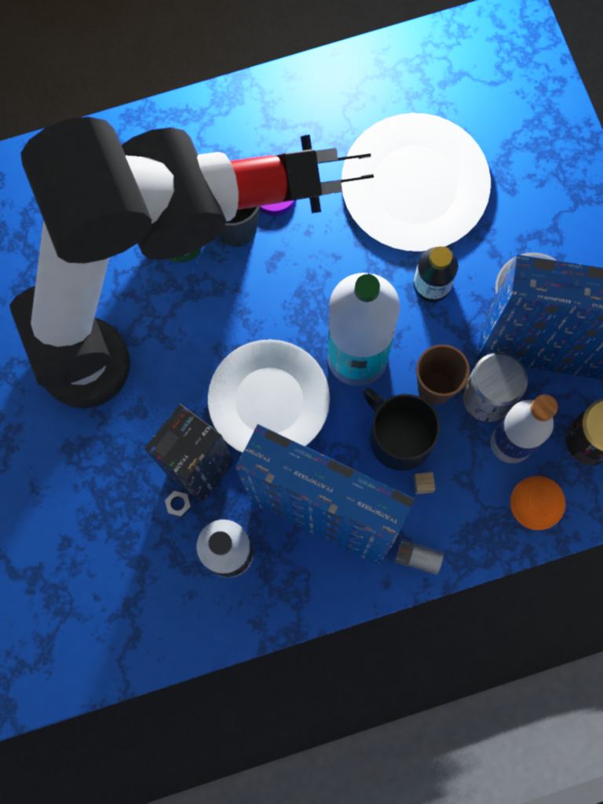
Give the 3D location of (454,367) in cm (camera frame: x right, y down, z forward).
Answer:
(21.4, -4.8, 149.3)

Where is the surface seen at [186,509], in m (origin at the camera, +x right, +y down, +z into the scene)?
(-0.161, 0.151, 1.484)

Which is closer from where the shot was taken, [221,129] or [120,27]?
[221,129]

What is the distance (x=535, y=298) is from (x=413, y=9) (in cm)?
151.6

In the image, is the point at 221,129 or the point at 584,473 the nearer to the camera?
the point at 584,473

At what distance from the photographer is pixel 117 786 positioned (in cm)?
215.5

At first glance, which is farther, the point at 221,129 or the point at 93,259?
the point at 221,129

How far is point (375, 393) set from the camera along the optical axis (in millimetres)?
1456

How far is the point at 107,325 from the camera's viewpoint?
1.529 m

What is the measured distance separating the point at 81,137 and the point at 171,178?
0.414ft

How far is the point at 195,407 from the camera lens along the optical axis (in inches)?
60.44

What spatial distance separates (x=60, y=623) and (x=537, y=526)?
0.668 m

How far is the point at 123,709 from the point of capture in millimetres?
2189

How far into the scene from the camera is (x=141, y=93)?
250.5 centimetres

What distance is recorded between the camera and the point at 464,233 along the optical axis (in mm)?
1573

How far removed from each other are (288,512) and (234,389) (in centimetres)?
23.5

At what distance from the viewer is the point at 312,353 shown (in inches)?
61.06
